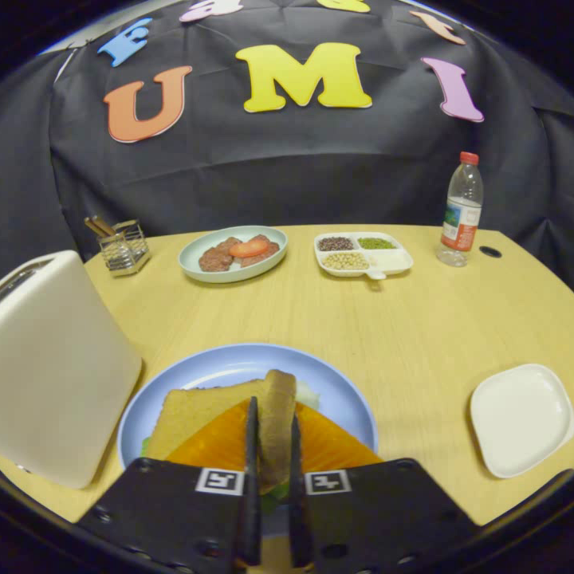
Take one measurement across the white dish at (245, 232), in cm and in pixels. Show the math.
Real span ≈ 20.3 cm
Edges: (180, 264), (286, 243)
Span in the image = √((286 − 180)² + (264 − 243)²) = 108 px
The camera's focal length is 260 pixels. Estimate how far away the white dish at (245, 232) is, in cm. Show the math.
Depth = focal length × real span / span in the image = 260 × 20.3 / 108 = 48.9 cm
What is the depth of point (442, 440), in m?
0.149
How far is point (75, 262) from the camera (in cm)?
15.9
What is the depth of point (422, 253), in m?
0.446
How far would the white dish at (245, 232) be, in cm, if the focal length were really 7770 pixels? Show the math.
Depth = focal length × real span / span in the image = 7770 × 20.3 / 108 = 1460.5 cm
